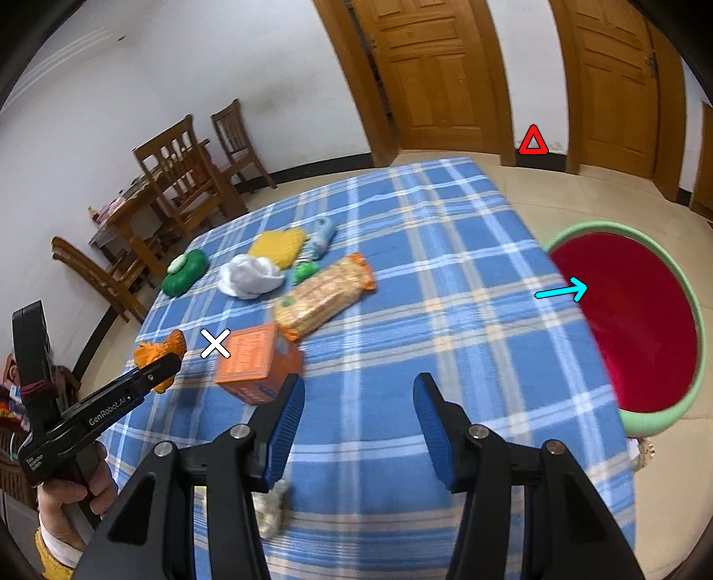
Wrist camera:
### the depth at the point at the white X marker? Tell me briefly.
Somewhere near 10.5 inches.

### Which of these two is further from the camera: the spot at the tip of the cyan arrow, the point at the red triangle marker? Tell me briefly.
The farther one is the point at the red triangle marker.

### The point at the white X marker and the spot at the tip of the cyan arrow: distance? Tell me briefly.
About 18.6 inches, straight-line.

